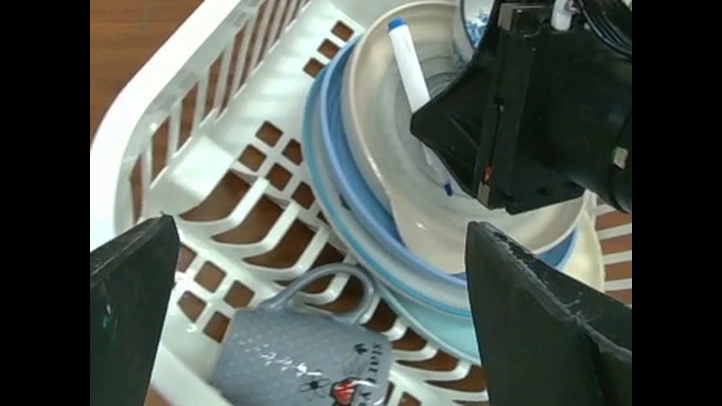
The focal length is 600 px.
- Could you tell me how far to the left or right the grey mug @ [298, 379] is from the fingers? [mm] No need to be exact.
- left: 19 mm
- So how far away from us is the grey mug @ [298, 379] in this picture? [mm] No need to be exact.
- approx. 305 mm
